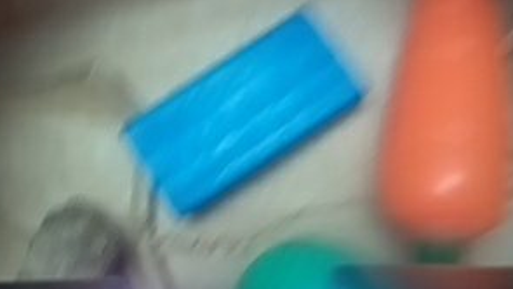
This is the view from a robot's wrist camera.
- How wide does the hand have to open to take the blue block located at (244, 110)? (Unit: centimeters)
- That'd be about 3.1 centimeters.
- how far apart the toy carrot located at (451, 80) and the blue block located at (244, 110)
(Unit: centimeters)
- approx 5.2 centimeters
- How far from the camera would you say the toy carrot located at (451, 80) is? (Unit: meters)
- Estimated at 0.138 meters.
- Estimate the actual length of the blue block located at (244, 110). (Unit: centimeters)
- Estimated 6.0 centimeters.
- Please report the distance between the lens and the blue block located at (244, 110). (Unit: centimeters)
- It's roughly 15.4 centimeters from the lens.
